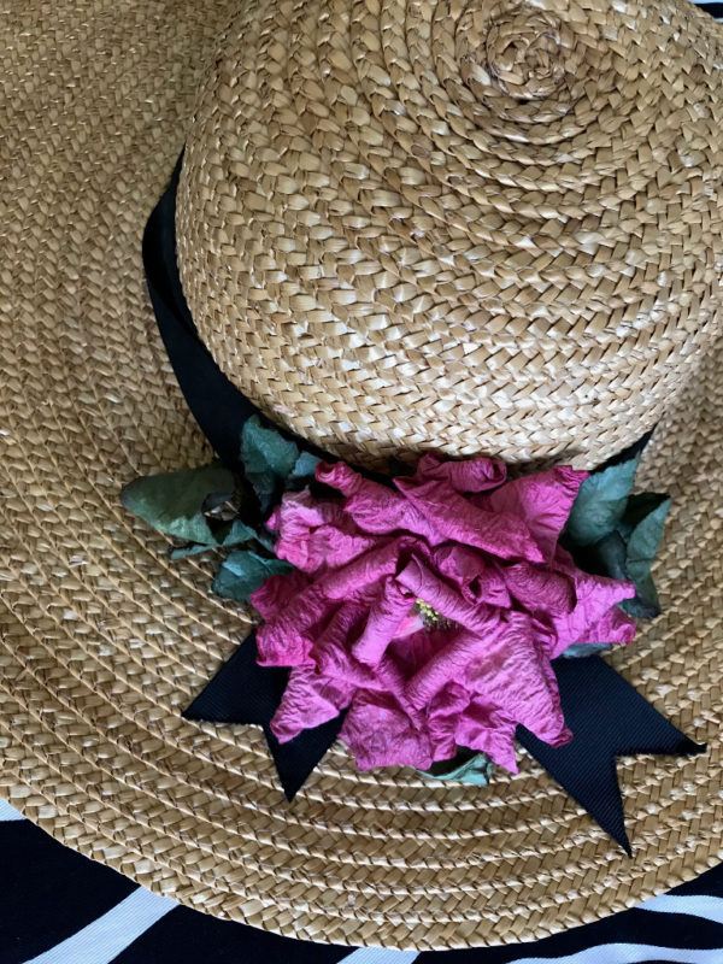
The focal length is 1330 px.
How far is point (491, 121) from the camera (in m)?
0.411
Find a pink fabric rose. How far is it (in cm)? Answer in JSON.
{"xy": [429, 610], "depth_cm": 42.1}
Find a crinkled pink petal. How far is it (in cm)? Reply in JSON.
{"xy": [470, 521], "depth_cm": 39.9}
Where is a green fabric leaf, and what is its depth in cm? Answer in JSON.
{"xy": [644, 551], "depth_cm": 45.0}
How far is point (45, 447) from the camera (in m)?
0.460
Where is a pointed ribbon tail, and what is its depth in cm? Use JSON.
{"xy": [601, 738], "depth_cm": 45.6}
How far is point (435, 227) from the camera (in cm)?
40.3
